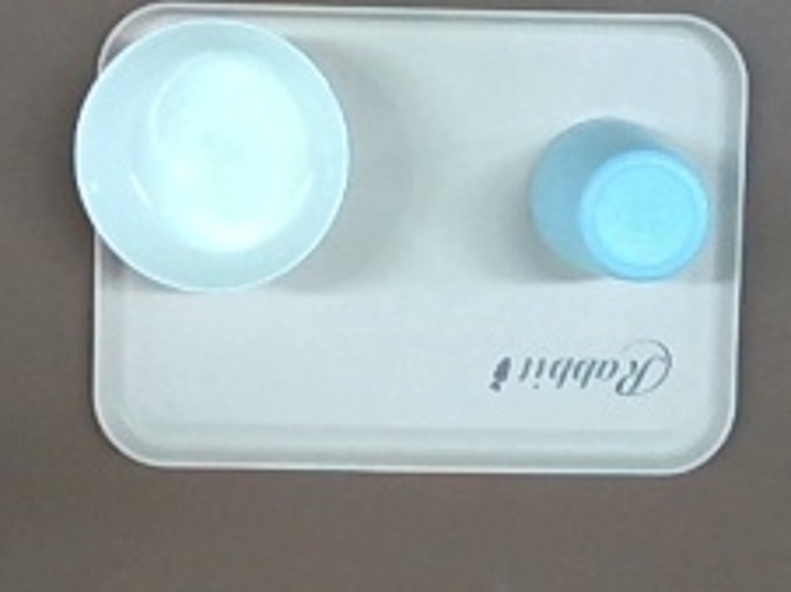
Is the light blue cup under 120 millimetres across?

Yes

With the gripper camera fixed, should the light blue cup be shifted right or left to centre it horizontally?

Left

In relation to the tray at (432, 345), is the light blue cup right or left in the image?

Right

Is the light blue cup located up or down from the tray at (432, 345), as seen in the picture?

Up

